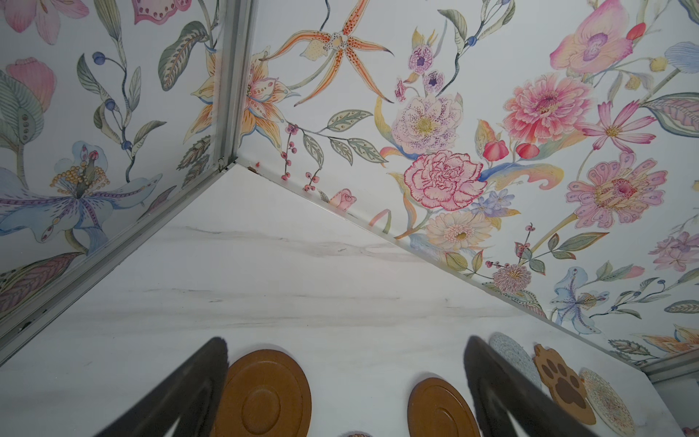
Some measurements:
Which ways, and how much each, should the gripper shift so its fingertips land on the brown disc at [265, 399]? A rough figure will do. Answer in a sentence.
Answer:
Reaching the brown disc at [265, 399] means the fingers travel 9 cm left, 21 cm down and 10 cm forward.
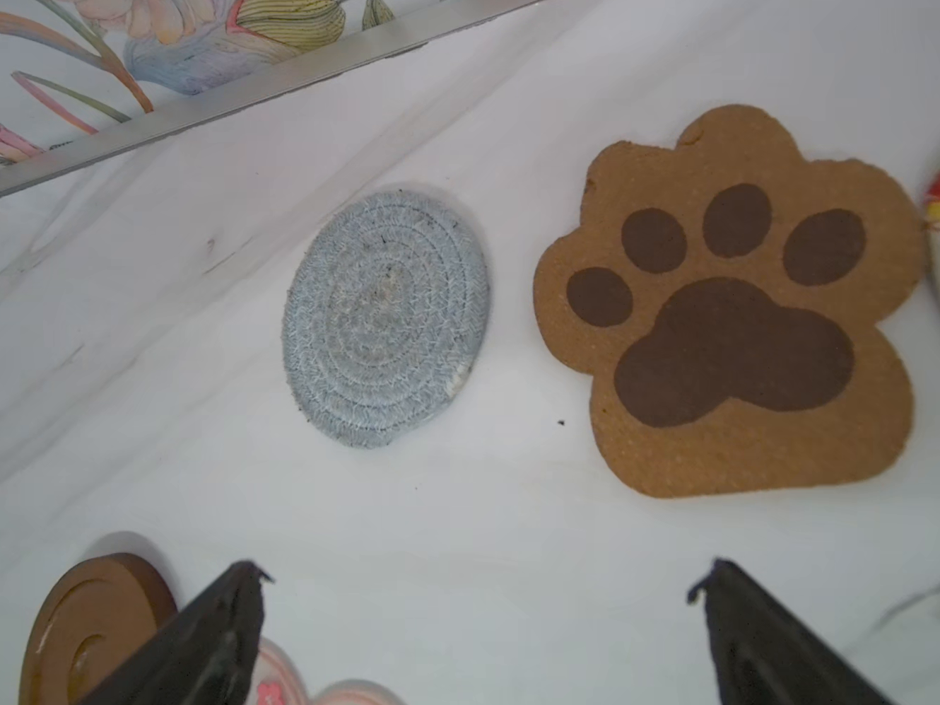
Which ways, and how much each, should the gripper shift so its fingertips land on the brown disc at [107, 608]? A rough figure will do. Answer in a sentence.
Answer:
Reaching the brown disc at [107, 608] means the fingers travel 18 cm left, 14 cm down and 9 cm forward.
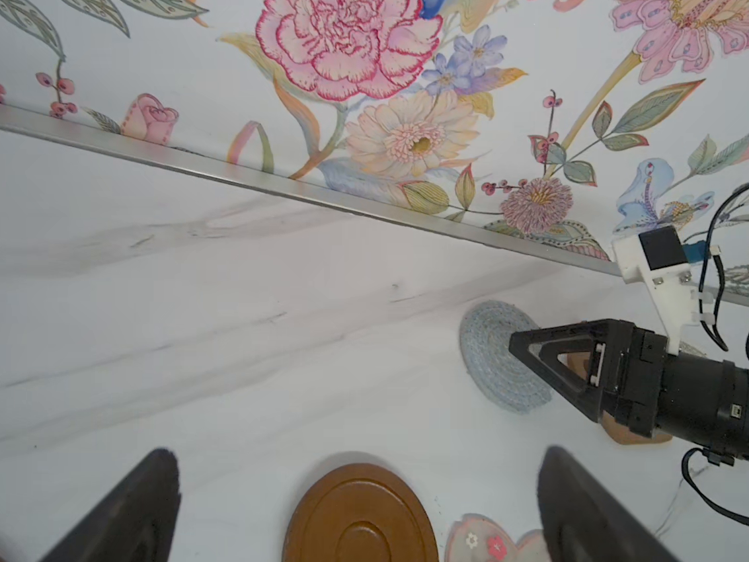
Which ways, and how much each, should the gripper shift so its fingertips land on the brown disc at [359, 551]? A rough figure will do. Answer in a sentence.
Answer:
Reaching the brown disc at [359, 551] means the fingers travel 0 cm right, 24 cm down and 12 cm forward.
